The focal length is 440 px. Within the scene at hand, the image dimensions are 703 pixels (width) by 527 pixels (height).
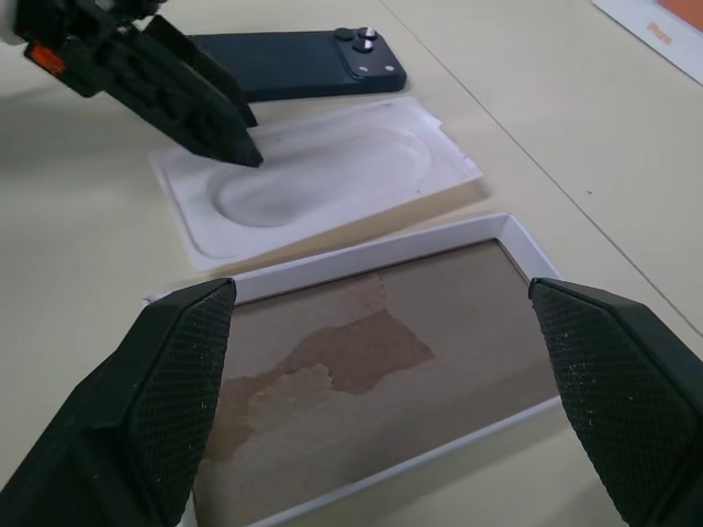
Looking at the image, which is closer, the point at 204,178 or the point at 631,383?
the point at 631,383

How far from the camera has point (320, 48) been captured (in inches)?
12.43

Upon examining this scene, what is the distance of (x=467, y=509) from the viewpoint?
0.494 feet

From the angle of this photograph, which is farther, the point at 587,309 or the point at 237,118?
the point at 237,118

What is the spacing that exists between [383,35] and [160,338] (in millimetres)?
361

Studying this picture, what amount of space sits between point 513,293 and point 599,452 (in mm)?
148

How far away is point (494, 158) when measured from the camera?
0.917ft

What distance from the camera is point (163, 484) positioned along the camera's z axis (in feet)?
0.207

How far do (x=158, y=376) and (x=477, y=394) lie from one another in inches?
5.94

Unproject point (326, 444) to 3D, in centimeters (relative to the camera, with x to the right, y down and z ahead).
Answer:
(-0.7, 6.9, 16.4)

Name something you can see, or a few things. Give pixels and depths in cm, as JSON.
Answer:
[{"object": "white box", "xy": [363, 362], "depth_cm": 18.6}]

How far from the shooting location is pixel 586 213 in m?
0.258

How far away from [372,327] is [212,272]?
0.080m

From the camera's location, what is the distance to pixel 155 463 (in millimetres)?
61

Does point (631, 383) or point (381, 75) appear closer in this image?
point (631, 383)

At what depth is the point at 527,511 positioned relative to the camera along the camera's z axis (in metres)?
0.150

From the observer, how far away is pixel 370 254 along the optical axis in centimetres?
21.3

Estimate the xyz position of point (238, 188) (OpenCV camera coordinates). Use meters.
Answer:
(-0.058, -0.041, 0.237)
